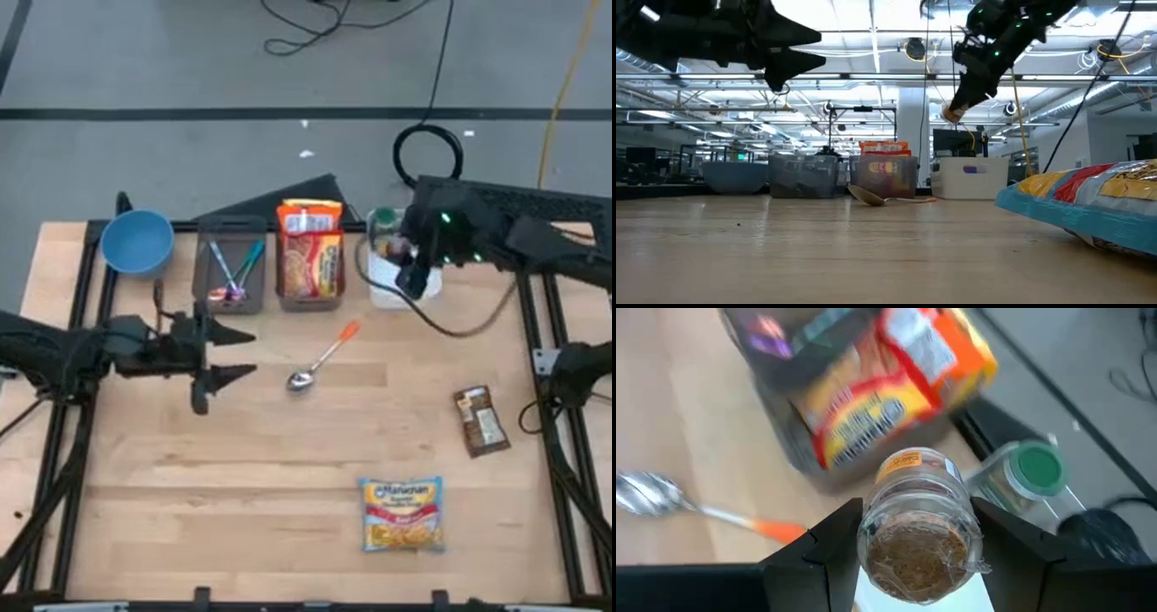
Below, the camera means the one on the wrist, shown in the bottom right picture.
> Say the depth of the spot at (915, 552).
approx. 8.2 cm
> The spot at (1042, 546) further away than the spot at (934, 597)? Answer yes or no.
no
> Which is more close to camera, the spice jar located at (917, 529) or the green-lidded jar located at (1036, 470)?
the spice jar
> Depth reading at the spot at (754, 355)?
approx. 29.6 cm
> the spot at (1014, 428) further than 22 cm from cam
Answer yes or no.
yes
